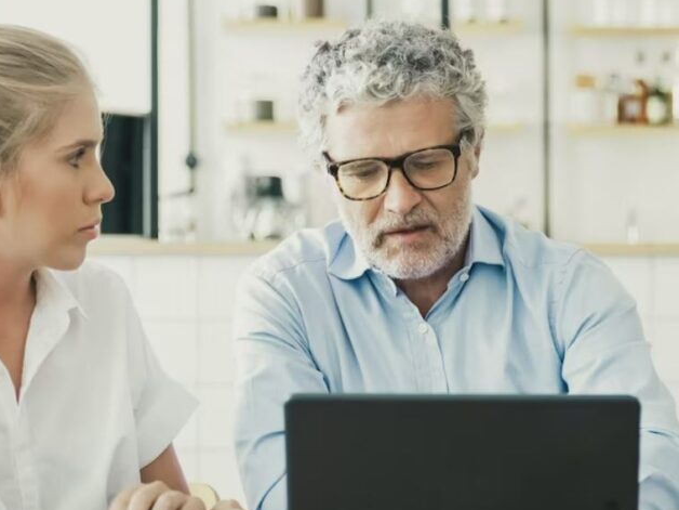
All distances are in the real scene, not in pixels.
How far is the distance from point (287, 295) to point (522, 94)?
4490 millimetres

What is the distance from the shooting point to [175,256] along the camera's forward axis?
354 centimetres

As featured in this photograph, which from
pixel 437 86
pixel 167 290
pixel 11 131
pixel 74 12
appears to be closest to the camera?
pixel 11 131

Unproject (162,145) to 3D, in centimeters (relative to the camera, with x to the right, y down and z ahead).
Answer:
(-79, -48, 592)

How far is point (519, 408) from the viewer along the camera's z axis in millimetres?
946

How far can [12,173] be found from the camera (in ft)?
4.57

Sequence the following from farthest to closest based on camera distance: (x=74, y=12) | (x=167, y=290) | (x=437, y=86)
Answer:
(x=74, y=12), (x=167, y=290), (x=437, y=86)

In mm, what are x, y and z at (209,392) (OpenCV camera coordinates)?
(-350, 369, 3572)

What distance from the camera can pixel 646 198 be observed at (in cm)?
608

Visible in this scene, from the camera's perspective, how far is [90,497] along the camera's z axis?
142 centimetres

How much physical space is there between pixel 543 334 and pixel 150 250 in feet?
6.35

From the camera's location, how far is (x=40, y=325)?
1443 mm

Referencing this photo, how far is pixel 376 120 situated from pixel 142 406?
17.9 inches

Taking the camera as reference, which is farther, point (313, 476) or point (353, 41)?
point (353, 41)

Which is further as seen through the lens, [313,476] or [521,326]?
[521,326]

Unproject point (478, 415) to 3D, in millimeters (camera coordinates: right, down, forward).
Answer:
(99, 114, 947)

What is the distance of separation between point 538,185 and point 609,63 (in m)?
0.63

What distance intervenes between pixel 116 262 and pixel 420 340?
192cm

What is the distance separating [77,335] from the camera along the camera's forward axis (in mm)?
1487

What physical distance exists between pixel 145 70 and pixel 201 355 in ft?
8.52

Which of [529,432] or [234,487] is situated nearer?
[529,432]

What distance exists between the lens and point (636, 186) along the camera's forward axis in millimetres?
6080

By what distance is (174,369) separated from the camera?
140 inches
